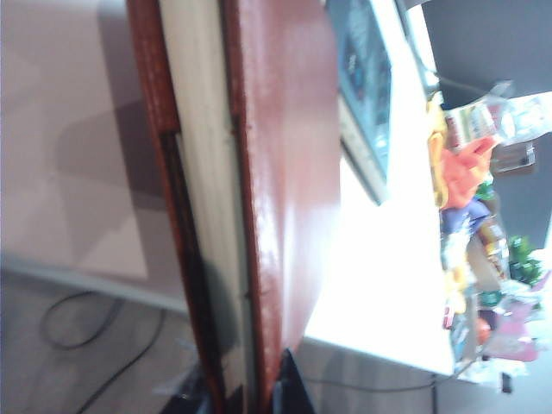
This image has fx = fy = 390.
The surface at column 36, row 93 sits 12.1 centimeters from the camera.
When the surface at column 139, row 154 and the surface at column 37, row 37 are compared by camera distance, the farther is the surface at column 139, row 154.
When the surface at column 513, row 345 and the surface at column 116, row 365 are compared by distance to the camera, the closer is the surface at column 116, row 365.
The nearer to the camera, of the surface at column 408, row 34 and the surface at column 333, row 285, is the surface at column 333, row 285.
